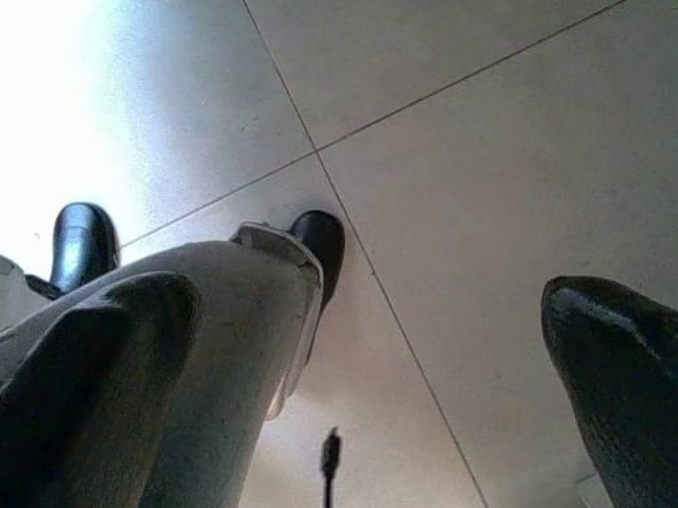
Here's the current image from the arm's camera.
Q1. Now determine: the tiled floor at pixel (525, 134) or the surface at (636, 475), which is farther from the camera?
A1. tiled floor at pixel (525, 134)

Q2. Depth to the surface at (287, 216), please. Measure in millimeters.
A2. 615

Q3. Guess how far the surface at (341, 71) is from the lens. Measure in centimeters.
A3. 59.0

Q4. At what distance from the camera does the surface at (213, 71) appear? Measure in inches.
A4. 23.5

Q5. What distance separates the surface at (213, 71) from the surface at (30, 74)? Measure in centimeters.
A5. 21.0

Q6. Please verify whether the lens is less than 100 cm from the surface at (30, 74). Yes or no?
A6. Yes

